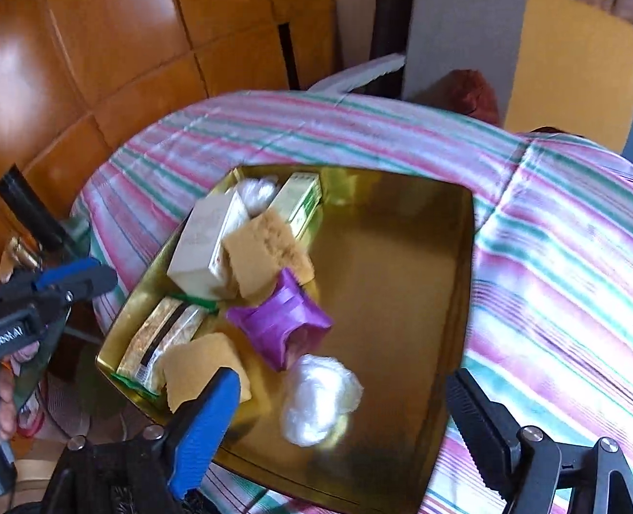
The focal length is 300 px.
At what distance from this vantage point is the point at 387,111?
1.554ft

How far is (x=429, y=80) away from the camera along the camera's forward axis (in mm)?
822

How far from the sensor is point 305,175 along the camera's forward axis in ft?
1.045

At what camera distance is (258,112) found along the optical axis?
23.22 inches

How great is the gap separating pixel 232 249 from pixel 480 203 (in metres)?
0.270

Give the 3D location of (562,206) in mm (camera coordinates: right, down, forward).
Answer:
(310, -75, 285)

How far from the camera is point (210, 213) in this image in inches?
11.04

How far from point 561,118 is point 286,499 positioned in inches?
39.63

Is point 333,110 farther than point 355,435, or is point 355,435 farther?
point 333,110

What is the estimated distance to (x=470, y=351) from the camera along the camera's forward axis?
0.663ft

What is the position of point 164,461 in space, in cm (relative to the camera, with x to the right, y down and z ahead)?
(-4.4, 5.4, 6.0)

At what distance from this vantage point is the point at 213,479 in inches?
6.94

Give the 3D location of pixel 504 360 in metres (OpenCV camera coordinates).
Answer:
(0.147, 0.079, 0.191)

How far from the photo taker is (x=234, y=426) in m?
0.201

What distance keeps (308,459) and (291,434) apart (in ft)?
0.146

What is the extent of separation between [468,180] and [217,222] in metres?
0.293

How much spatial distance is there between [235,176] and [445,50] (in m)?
0.840

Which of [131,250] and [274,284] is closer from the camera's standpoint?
[274,284]

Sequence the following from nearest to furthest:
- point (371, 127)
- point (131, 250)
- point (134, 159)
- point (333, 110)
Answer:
1. point (131, 250)
2. point (371, 127)
3. point (333, 110)
4. point (134, 159)

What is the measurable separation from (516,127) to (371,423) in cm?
91.6

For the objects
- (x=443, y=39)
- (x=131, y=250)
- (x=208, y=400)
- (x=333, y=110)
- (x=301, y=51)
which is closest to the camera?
(x=208, y=400)

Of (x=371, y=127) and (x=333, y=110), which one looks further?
(x=333, y=110)

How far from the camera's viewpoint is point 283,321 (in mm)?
205
